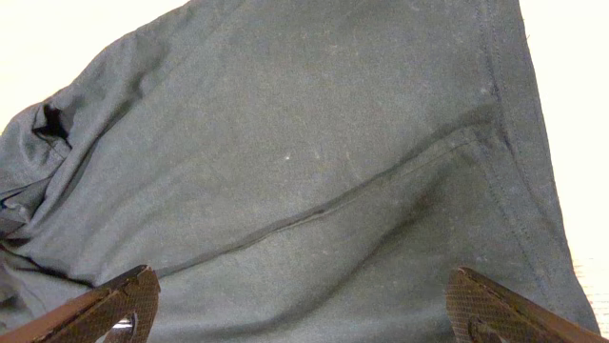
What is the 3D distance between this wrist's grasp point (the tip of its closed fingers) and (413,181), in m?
0.141

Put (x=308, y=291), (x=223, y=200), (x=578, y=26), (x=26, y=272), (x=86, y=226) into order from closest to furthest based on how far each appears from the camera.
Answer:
(x=578, y=26) < (x=308, y=291) < (x=223, y=200) < (x=86, y=226) < (x=26, y=272)

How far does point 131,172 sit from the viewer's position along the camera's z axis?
0.993 feet

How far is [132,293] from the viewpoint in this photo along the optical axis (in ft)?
0.267

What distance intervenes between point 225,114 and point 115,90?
0.127 meters

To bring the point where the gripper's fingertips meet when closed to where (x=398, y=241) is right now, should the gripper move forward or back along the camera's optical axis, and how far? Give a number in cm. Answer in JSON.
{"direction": "forward", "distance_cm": 12.3}

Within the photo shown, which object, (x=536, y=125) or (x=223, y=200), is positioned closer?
(x=536, y=125)

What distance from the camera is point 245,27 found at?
0.801 ft

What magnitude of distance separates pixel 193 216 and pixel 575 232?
10.99 inches

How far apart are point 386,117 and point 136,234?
0.264 m

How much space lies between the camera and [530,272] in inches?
7.51

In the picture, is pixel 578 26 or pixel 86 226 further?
pixel 86 226

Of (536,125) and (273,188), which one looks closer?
(536,125)

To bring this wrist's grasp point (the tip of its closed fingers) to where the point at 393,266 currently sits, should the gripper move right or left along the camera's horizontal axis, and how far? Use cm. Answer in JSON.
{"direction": "right", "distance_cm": 6.6}

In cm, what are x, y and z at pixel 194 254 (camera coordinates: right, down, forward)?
(-9.9, 7.8, 28.5)

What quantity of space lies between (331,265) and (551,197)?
149 millimetres

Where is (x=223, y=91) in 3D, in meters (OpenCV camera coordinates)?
(-0.066, -0.065, 0.257)

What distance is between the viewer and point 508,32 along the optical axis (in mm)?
183

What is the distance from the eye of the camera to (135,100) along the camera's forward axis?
0.292 m

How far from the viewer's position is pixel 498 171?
19.2 centimetres

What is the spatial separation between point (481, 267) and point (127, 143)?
0.318m

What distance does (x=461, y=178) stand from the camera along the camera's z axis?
200mm

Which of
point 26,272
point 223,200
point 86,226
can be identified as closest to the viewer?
point 223,200

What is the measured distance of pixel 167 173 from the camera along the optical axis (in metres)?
0.286

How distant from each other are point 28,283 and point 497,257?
0.504 metres

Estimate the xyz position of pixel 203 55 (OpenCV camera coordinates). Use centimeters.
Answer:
(-8.3, -9.7, 26.0)

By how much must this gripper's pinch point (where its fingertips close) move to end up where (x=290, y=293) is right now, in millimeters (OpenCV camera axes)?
(-9, 67, 158)
